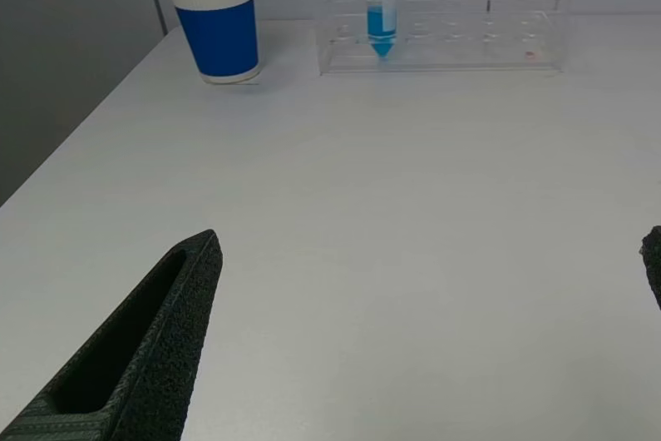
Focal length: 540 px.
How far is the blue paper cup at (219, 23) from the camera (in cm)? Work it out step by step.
True size ≈ 6.6 cm
Endpoints: (182, 26), (255, 21)
Apparent size = √((255 − 182)² + (26 − 21)²) = 73 px
Depth = focal length × true size / apparent size = 540 × 6.6 / 73 = 48.8 cm
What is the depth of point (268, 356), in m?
0.27
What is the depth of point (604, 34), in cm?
59.7
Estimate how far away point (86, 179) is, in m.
0.40
